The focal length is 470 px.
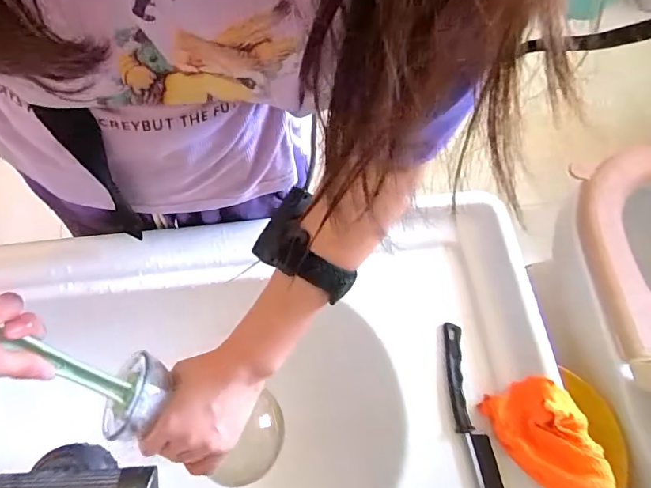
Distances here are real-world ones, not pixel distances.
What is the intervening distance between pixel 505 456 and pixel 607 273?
61.4 centimetres

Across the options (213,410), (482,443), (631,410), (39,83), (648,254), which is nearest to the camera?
(39,83)

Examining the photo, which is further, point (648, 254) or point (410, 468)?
point (648, 254)

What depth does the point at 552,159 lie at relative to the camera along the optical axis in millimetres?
1077

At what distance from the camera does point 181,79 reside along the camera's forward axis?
12.04 inches

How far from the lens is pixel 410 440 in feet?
1.559

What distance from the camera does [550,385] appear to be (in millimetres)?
460

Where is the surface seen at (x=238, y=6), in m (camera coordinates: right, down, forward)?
(-0.038, -0.101, 0.200)

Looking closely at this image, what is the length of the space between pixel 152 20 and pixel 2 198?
1.284 m

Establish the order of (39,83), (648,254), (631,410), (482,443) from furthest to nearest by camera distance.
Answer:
(648,254)
(631,410)
(482,443)
(39,83)

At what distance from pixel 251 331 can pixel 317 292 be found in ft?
0.218

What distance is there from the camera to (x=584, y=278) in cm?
97.2

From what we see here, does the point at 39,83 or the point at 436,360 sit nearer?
the point at 39,83

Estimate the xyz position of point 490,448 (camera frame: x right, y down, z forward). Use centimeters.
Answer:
(15.4, 19.4, 46.4)

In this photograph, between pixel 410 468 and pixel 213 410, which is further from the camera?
pixel 410 468

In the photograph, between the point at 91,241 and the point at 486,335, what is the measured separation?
0.431 meters

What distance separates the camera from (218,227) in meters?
0.506

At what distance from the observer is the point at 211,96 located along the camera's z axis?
0.331 metres

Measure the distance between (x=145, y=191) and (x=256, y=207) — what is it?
0.126 meters

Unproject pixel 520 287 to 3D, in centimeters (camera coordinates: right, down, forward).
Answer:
(19.3, 4.4, 49.8)

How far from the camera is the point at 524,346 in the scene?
1.591ft

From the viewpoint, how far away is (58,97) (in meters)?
0.279

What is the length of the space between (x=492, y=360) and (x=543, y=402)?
0.193 ft
